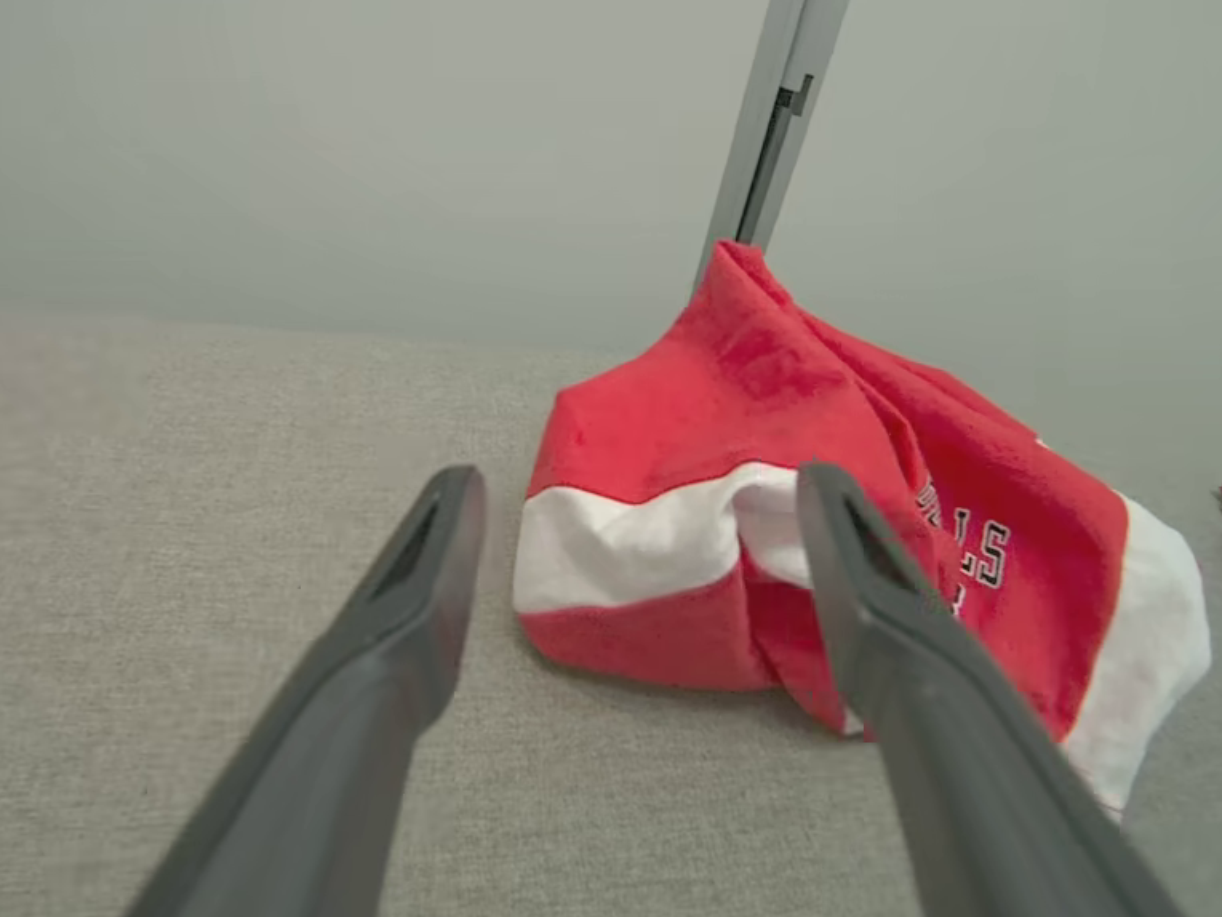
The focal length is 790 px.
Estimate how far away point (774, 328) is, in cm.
27.7
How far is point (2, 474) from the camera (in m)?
0.274
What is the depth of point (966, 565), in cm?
28.0
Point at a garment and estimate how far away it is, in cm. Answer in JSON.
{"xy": [662, 567], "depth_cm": 21.5}
